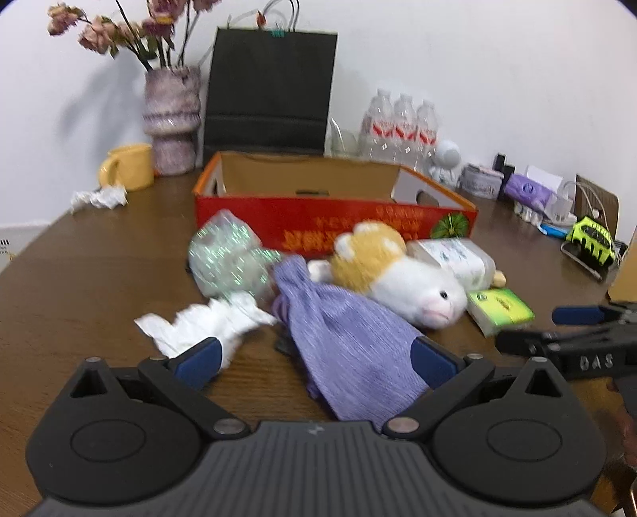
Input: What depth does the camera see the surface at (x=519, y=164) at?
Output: 79 centimeters.
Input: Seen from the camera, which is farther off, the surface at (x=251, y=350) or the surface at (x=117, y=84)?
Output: The surface at (x=117, y=84).
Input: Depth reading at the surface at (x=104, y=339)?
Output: 18 centimeters.
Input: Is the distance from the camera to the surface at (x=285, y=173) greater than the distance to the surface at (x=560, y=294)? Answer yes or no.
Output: Yes.
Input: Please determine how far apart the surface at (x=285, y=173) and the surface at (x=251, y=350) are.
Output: 35 centimeters.
